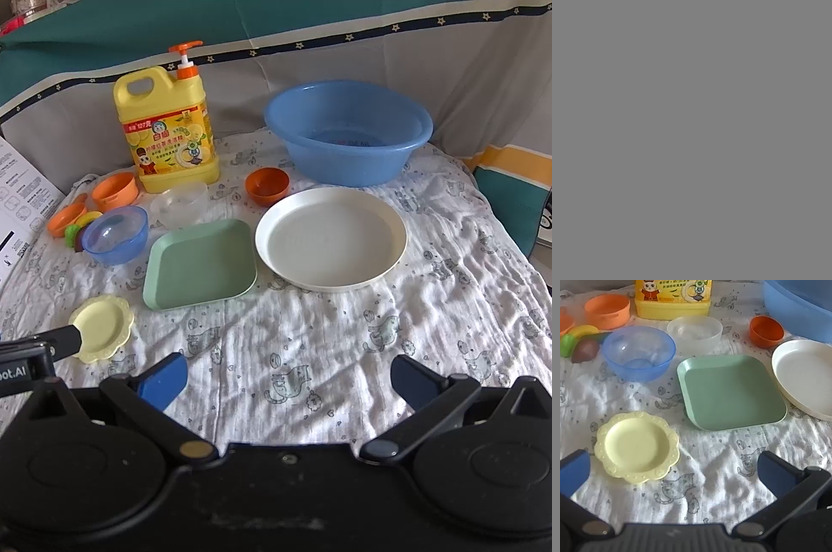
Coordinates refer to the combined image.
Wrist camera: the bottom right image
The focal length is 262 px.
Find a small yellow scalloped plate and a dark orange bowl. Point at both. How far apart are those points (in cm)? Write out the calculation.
Small yellow scalloped plate: pixel (637, 446), depth ≈ 30.6 cm
Dark orange bowl: pixel (766, 331), depth ≈ 46.5 cm
Difference across the image ≈ 28.2 cm
Depth difference = 46.5 − 30.6 = 15.9 cm
Total distance = √(difference across the image² + depth difference²) = √(28.2² + 15.9²) = 32.4 cm
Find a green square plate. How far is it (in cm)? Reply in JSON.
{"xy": [730, 392], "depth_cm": 37.6}
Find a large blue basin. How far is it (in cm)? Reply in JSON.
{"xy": [813, 295], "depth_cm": 57.9}
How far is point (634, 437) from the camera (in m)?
0.32
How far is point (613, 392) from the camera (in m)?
0.37
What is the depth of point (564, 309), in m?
0.54
